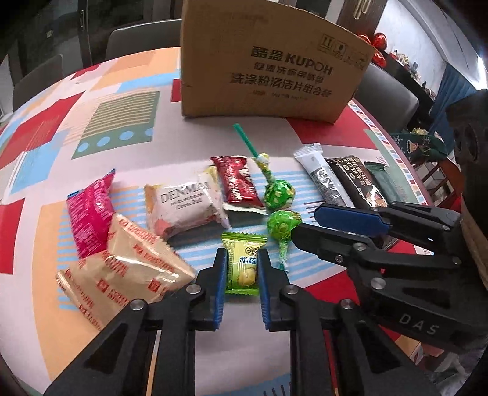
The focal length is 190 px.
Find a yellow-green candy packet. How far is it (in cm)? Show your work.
Pixel: (244, 262)
Endpoints: (241, 295), (244, 232)
Span in pixels = √((244 - 241)² + (295 - 232)²) = 63 px
Physical span ≈ 4.2 cm
Depth = focal length × physical span / span in pixels = 190 × 4.2 / 63 = 12.7 cm
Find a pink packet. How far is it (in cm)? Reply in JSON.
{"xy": [91, 210], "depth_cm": 9.7}
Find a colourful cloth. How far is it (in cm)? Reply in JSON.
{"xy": [122, 128], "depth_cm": 17.6}
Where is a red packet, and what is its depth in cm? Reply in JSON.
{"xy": [236, 182], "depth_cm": 13.9}
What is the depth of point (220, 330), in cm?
10.2
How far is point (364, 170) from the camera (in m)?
0.187
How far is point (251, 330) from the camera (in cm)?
10.5
